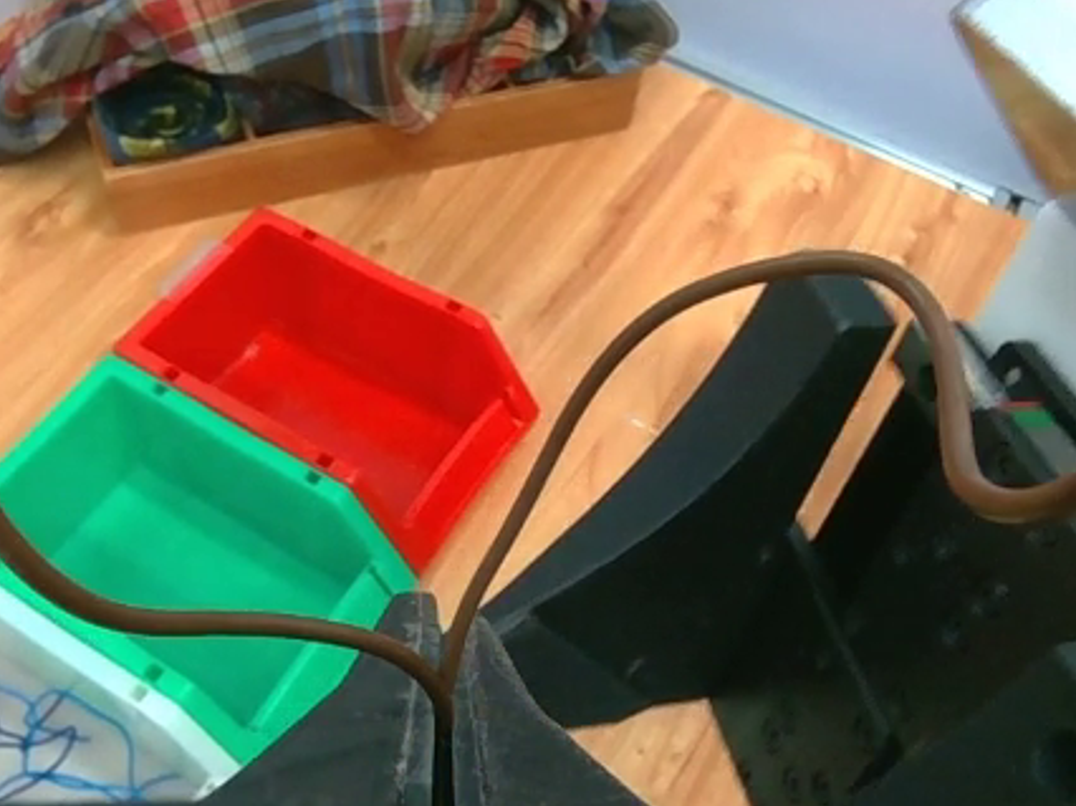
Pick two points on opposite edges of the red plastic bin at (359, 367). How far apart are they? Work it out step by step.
Physical span ~ 18.1 cm
Edge pixels: (201, 263), (490, 471)
Span in pixels = sqrt((490 - 201)**2 + (471 - 263)**2) = 356 px
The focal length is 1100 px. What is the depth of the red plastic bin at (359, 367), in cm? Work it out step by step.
Depth = focal length * physical span / span in pixels = 1100 * 18.1 / 356 = 55.9 cm
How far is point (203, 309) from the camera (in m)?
0.565
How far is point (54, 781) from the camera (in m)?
0.494
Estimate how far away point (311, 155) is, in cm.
66.5
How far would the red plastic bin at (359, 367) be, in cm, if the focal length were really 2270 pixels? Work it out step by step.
Depth = focal length * physical span / span in pixels = 2270 * 18.1 / 356 = 115.4 cm
